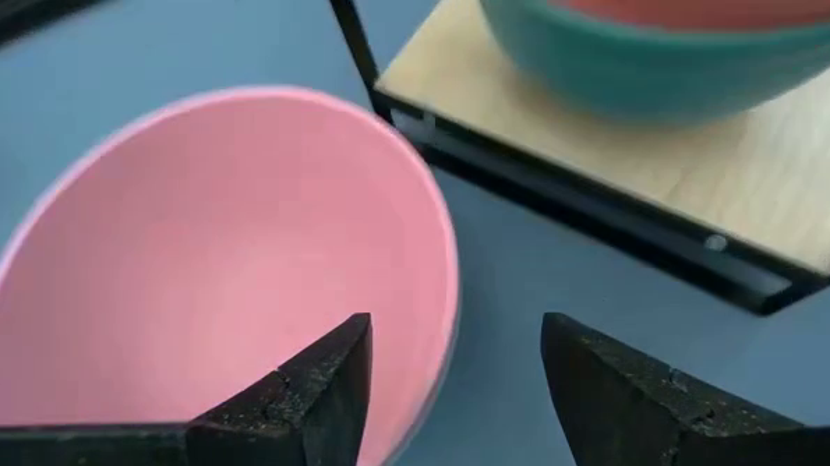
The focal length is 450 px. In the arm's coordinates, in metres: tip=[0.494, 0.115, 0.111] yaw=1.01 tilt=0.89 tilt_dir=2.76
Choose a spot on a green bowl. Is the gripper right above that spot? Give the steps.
Green bowl: at (640, 74)
Spot straight below the gripper: (489, 404)
Gap right in the picture: about 0.058 m
Gap up in the picture: about 0.074 m
Picture right, in the arm's axes = (cos(yaw), sin(yaw)) = (cos(1.01), sin(1.01)) = (0.532, 0.847)
Picture up, in the arm's axes = (-sin(yaw), cos(yaw)) = (-0.847, 0.532)
Move = gap right * picture right + gap up * picture up = 0.058 * (0.532, 0.847) + 0.074 * (-0.847, 0.532) = (-0.032, 0.088) m
New position = tip + move = (0.494, 0.115) + (-0.032, 0.088) = (0.462, 0.203) m
Distance to move = sqrt((-0.032)^2 + 0.088^2) = 0.094 m
Lined up (within 0.02 m)? 0.094 >= 0.02, so no
